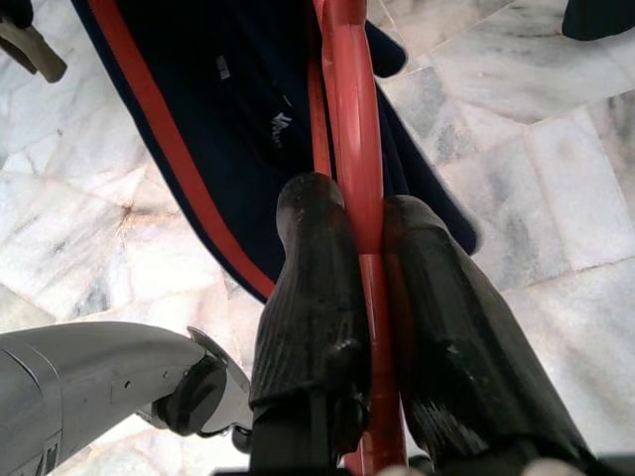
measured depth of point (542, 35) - 87.4 cm
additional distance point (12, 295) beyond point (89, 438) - 74.1 cm
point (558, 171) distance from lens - 75.6 cm
